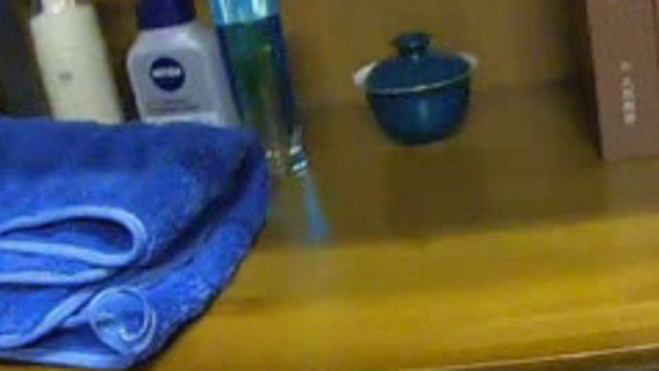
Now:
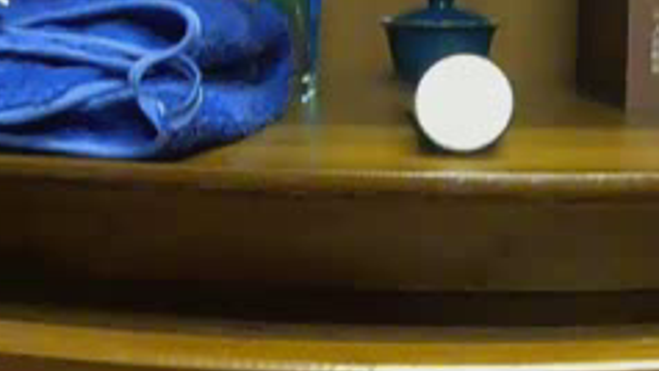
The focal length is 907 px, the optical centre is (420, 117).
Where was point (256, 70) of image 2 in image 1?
[224, 209]
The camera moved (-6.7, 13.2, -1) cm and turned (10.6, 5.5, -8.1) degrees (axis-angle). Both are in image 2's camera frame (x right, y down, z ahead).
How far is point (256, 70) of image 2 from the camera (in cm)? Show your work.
Match in image 1: (224, 209)
Lens distortion: too large to triangulate
Depth ≈ 41.9 cm
